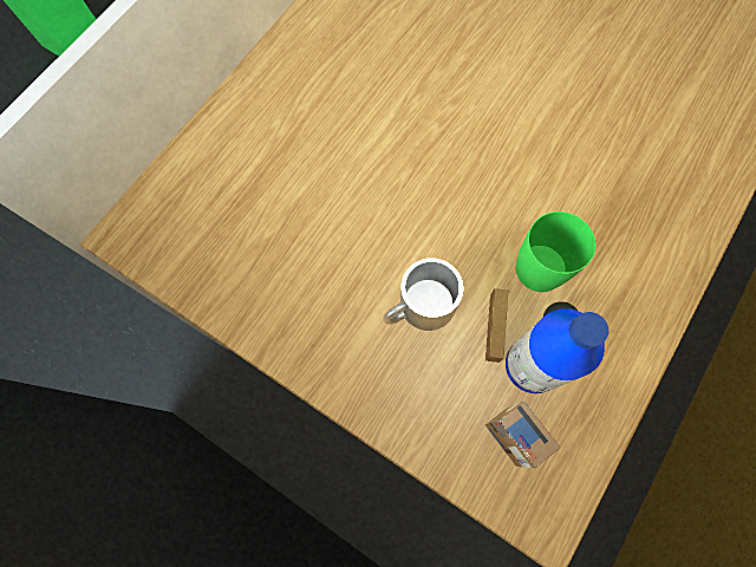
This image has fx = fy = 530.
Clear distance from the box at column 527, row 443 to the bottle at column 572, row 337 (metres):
0.028
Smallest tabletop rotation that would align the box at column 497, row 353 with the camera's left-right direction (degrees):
82
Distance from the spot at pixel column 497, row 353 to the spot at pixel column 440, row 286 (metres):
0.112
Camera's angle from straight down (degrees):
18
